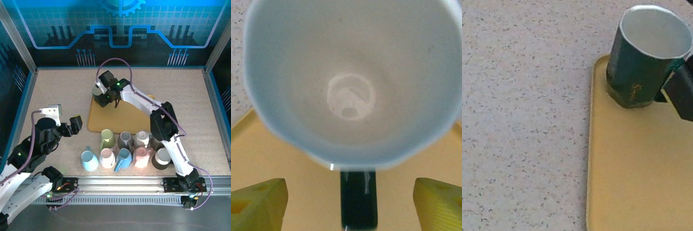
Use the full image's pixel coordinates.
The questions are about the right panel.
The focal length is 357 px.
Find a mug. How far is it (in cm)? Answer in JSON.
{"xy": [648, 58], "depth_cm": 35.9}
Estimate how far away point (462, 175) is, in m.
0.356
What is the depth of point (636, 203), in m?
0.380
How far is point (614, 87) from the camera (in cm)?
42.3
